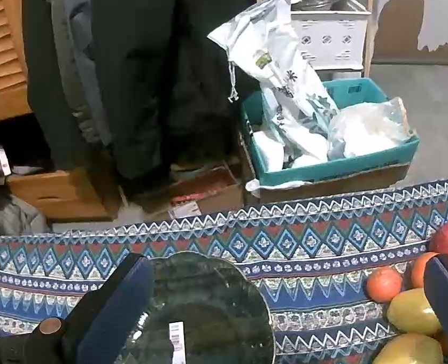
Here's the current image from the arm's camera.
real distance the counter @ [314, 243] to the surface at [285, 335]: 6 inches
the surface at [317, 274] depth estimate: 17 inches
farthest of the counter @ [314, 243] and the surface at [371, 275]: the counter @ [314, 243]
